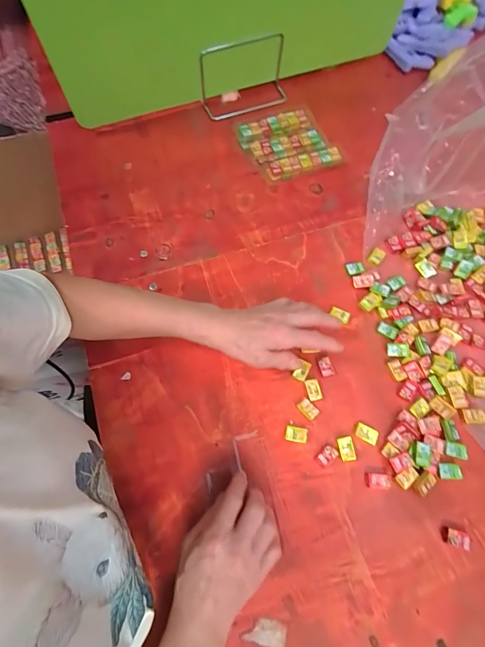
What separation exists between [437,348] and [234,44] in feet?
1.846

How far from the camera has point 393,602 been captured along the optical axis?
0.355 m

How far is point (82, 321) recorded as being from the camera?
374 millimetres

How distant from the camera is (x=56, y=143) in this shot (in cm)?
61.6

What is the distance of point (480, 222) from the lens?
0.537 m

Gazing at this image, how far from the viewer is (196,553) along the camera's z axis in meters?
0.315

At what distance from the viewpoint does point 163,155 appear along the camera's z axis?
1.884 ft

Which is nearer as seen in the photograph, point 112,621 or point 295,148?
point 112,621

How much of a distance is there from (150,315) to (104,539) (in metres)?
0.216

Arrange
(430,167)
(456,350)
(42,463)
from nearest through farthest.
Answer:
(42,463) < (456,350) < (430,167)

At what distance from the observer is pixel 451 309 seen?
474 mm

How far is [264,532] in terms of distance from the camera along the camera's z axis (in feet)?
1.089

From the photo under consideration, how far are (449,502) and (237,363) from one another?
0.293 m

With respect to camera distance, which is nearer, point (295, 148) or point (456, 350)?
point (456, 350)

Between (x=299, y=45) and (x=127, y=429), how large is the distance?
685 millimetres

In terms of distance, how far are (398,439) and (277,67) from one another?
25.67 inches

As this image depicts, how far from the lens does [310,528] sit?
37.8 centimetres

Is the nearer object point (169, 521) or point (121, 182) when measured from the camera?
point (169, 521)

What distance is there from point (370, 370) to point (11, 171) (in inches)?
32.04

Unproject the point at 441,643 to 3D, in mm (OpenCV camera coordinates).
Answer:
(203, 326, 345)

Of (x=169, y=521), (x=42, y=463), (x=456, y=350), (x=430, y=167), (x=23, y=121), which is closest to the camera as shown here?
(x=42, y=463)

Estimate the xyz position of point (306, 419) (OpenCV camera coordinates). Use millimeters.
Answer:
(78, 119, 417)

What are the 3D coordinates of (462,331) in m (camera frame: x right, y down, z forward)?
(0.299, 0.011, 0.462)
